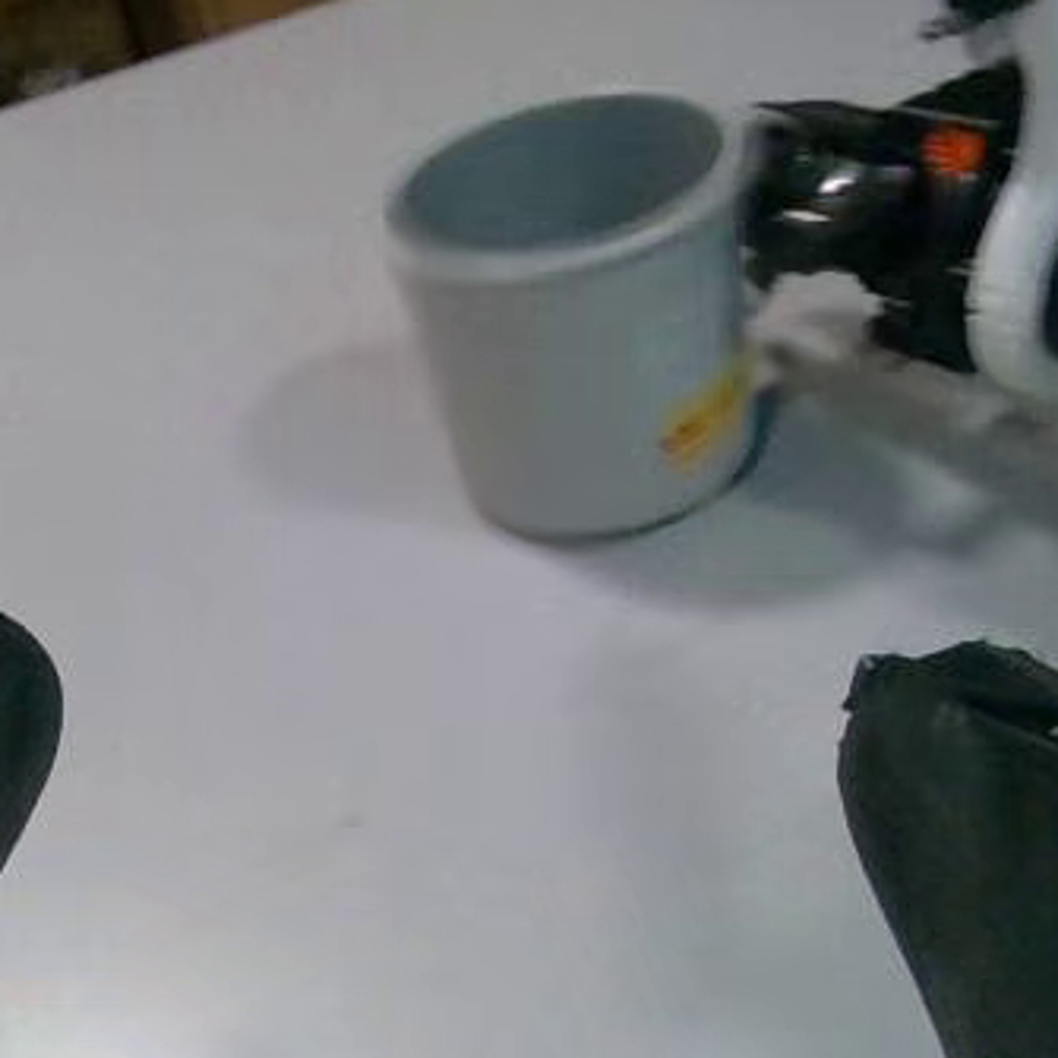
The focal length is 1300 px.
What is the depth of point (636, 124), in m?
0.29
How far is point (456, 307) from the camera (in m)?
0.27
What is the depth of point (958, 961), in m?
0.08
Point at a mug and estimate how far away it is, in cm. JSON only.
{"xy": [582, 304], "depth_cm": 25.8}
